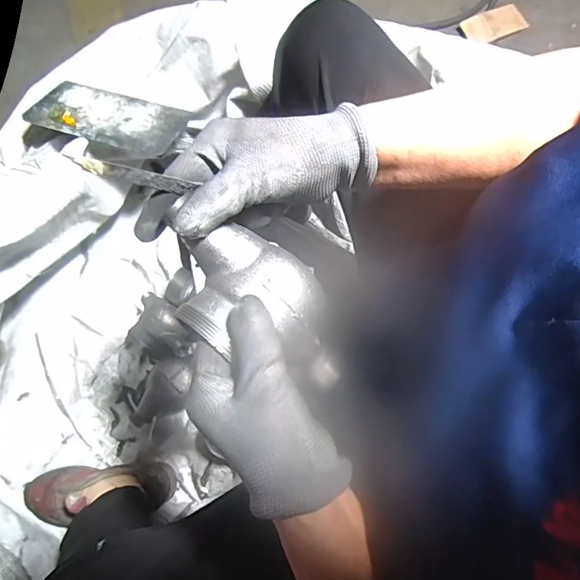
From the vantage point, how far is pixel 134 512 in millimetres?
561

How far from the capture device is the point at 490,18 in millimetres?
1021

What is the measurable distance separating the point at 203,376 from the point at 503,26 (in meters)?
1.16

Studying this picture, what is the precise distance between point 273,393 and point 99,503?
0.48m

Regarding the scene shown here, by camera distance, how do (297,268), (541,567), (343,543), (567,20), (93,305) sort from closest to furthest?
1. (541,567)
2. (343,543)
3. (297,268)
4. (93,305)
5. (567,20)

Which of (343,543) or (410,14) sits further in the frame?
(410,14)

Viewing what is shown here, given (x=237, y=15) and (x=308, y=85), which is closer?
(x=308, y=85)

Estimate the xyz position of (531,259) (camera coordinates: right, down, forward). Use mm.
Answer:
(115, -14, 211)

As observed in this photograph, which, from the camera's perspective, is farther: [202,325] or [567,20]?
[567,20]

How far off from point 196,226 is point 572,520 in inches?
8.66

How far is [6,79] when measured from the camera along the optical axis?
983 mm

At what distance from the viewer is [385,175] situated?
0.30 meters

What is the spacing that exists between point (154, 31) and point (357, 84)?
45.4 centimetres

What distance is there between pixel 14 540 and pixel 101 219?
0.53m

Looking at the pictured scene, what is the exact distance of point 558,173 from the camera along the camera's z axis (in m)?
0.22

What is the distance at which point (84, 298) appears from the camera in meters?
0.78

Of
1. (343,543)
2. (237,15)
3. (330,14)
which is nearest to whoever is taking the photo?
(343,543)

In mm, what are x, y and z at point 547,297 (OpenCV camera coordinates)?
(115, 3, 199)

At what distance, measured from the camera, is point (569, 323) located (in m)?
0.19

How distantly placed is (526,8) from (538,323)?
45.08 inches

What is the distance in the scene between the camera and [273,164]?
261 millimetres

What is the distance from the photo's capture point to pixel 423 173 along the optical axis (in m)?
0.30

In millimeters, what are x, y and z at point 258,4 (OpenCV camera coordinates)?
(-48, -429, 668)
